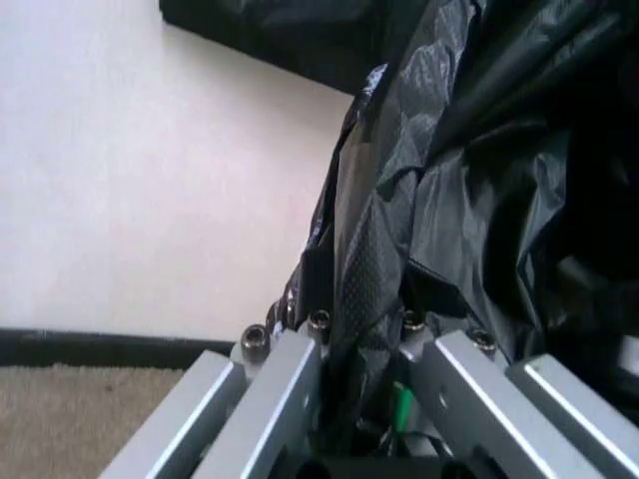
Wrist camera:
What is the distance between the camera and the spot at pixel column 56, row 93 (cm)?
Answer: 33.4 centimetres
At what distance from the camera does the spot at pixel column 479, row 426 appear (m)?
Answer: 0.069 metres
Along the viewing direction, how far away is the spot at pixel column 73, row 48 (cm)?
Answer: 32.0 centimetres
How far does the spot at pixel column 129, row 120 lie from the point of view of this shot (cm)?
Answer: 36.0 centimetres
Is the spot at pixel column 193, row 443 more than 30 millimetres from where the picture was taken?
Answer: Yes
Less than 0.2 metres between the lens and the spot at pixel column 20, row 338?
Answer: No
